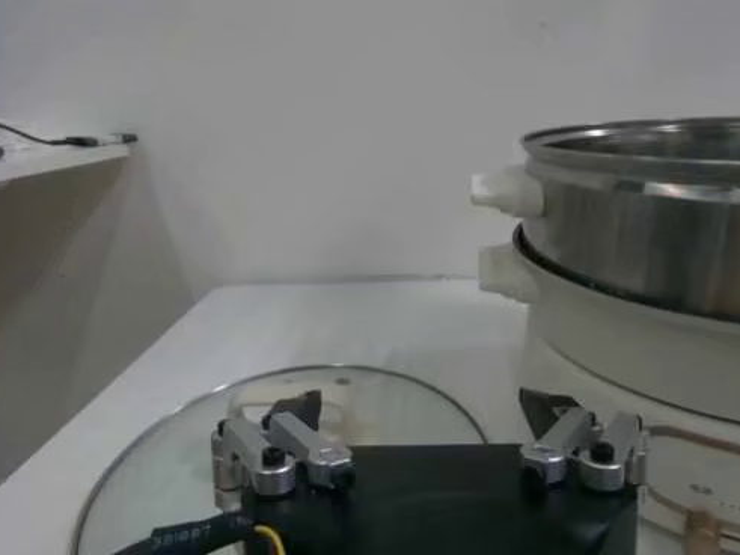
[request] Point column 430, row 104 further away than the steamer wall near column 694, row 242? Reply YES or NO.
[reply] YES
